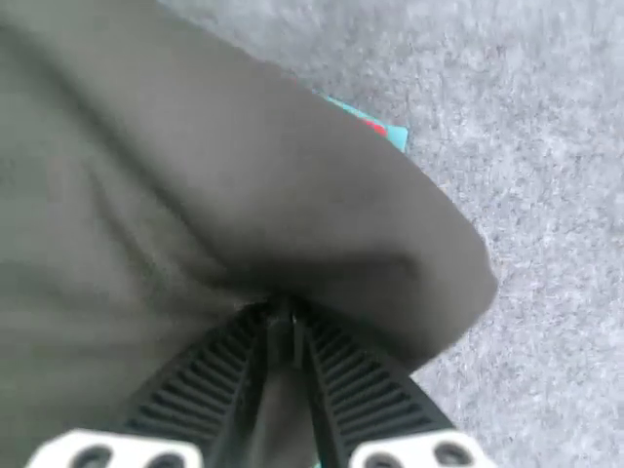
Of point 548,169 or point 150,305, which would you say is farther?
point 548,169

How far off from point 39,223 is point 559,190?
228 mm

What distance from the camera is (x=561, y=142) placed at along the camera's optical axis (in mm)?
229

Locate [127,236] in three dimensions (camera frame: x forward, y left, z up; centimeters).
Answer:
(13.3, 5.9, -0.1)

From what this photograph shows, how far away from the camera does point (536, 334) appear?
8.58 inches

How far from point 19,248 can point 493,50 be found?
0.215m

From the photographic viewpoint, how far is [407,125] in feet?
0.645

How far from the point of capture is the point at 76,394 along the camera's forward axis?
0.132m

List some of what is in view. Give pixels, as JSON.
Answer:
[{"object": "dark shirt", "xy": [196, 175]}]

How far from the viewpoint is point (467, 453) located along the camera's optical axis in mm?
74

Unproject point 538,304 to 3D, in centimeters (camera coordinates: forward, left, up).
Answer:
(21.9, -10.8, -3.5)

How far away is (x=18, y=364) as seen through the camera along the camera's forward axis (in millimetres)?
128

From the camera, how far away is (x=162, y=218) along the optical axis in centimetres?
13.2

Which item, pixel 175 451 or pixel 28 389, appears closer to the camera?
pixel 175 451

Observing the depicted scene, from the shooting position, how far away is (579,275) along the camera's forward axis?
9.06 inches

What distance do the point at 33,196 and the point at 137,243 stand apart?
0.031 meters

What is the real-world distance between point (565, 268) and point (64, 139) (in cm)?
22.7

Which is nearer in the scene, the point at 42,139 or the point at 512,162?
the point at 42,139
